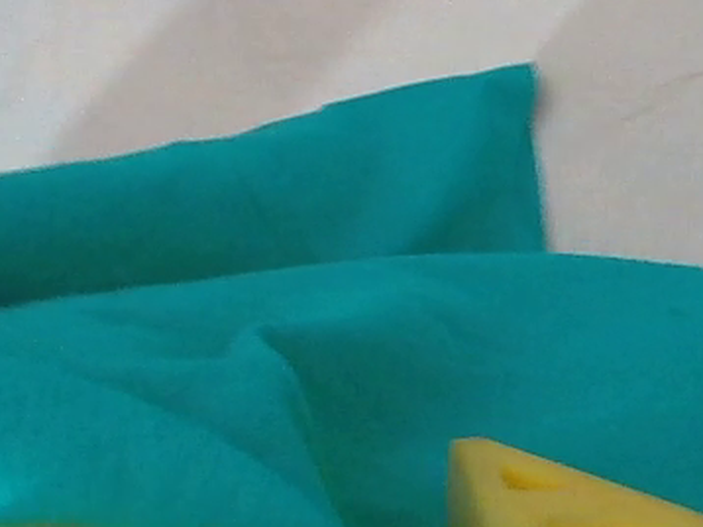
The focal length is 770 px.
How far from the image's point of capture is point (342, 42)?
14.52 inches

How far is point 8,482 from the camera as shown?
2.53 inches

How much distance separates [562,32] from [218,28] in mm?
186

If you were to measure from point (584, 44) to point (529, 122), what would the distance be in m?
0.04

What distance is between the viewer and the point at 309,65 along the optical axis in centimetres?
37.4

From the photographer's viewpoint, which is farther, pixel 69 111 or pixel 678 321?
pixel 69 111

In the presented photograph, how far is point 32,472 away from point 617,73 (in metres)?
0.29

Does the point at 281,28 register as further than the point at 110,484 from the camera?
Yes

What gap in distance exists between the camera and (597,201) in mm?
298

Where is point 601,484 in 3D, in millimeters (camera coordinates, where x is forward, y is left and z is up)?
(81, -26, -22)

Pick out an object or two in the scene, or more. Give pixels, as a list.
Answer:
- teal fabric (317, 317)

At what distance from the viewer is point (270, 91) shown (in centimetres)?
38.2

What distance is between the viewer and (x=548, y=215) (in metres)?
0.30

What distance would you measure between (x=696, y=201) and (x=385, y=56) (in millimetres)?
153

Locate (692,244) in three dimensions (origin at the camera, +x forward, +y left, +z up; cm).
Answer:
(27.9, -12.4, 0.7)

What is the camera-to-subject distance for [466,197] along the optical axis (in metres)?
0.29

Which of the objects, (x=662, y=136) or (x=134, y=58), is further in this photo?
(x=134, y=58)

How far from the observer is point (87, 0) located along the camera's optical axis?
1.514 feet
